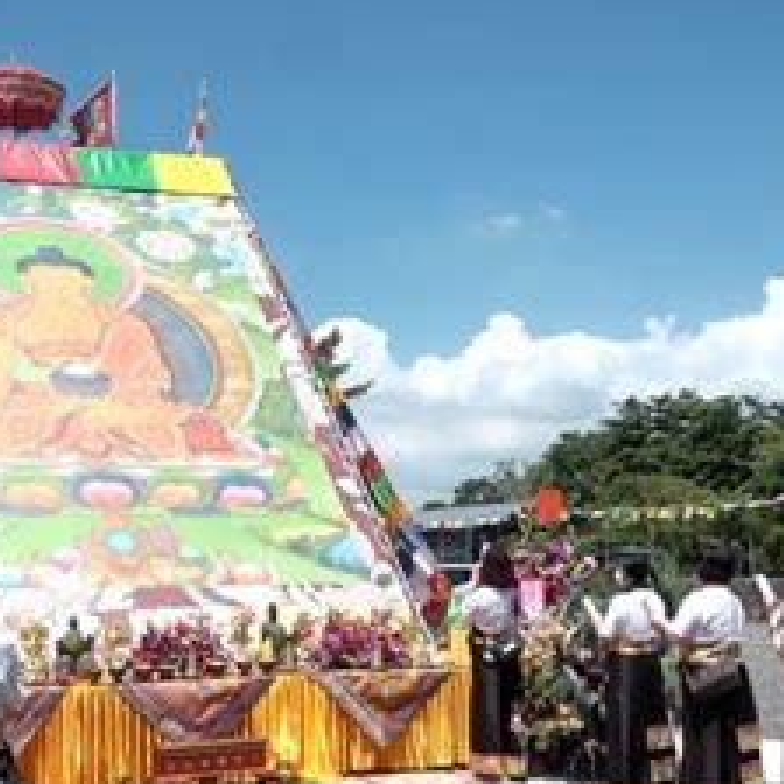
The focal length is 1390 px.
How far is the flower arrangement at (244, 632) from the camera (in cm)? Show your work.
Opposite edges: (242, 607), (242, 664)
True size ≈ 38.5 cm
Size in pixels = 664 − 607 = 57 px
Depth = focal length × true size / size in pixels = 1390 × 38.5 / 57 = 938.9 cm
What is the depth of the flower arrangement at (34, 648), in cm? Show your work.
Opposite edges: (30, 620), (43, 682)
True size ≈ 39.8 cm
Size in pixels = √((43 − 30)² + (682 − 620)²) = 63 px
Depth = focal length × true size / size in pixels = 1390 × 39.8 / 63 = 878.1 cm
